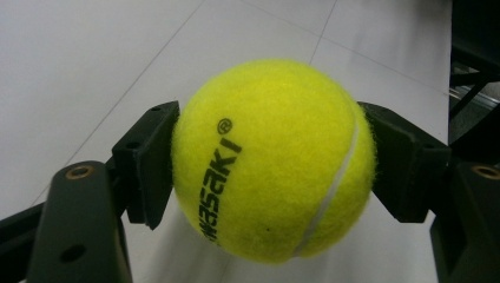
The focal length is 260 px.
need width of the yellow-green tennis ball seen at (272,147)
(1) 2.5 inches
(2) 1.3 inches
(3) 10.1 inches
(4) 5.0 inches
-> 1
Range to the yellow-green tennis ball seen at (272,147)?
(1) 2.7 inches
(2) 5.5 inches
-> 1
